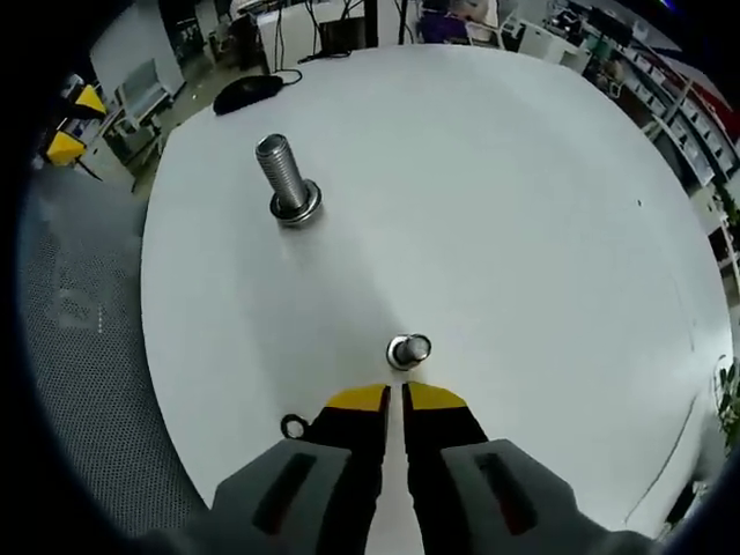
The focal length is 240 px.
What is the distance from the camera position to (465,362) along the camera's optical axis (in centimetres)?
13.2

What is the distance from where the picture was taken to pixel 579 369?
12.6 cm

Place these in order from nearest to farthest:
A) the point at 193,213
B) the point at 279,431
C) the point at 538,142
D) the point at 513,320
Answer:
the point at 279,431, the point at 513,320, the point at 193,213, the point at 538,142

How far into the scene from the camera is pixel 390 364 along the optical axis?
131 mm

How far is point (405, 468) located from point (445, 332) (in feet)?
0.286

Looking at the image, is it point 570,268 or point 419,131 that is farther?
point 419,131

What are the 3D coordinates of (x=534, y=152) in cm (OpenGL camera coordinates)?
(15.7, 13.1, -20.1)

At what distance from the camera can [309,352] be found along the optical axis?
0.437 feet

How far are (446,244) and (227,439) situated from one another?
203 millimetres

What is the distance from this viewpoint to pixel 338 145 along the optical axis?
194 mm

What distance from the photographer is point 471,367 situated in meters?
0.131

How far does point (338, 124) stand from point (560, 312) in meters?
0.256

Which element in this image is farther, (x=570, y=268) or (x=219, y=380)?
(x=570, y=268)

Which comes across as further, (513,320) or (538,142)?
(538,142)

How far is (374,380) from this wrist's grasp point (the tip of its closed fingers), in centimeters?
1.9

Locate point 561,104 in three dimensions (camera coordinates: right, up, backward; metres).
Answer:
(0.311, 0.305, -0.267)

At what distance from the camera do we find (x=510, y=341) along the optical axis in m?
0.135

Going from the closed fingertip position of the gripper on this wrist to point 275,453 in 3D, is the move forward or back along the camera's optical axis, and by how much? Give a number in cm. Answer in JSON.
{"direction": "back", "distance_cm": 7.8}

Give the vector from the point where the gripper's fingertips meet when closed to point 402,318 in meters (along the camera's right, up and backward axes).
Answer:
(-0.002, 0.030, -0.013)

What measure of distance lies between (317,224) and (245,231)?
59 millimetres

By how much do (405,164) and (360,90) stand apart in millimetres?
153

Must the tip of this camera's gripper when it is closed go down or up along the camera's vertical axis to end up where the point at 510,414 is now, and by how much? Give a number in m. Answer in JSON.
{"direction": "down", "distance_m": 0.030}

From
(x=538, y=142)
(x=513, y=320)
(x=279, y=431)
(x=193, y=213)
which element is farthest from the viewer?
(x=538, y=142)

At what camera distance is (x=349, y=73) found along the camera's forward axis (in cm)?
25.9

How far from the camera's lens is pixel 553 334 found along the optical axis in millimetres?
136

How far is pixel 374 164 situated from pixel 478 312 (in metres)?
0.138

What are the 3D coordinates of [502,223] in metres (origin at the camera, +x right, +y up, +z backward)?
(0.086, 0.039, -0.165)
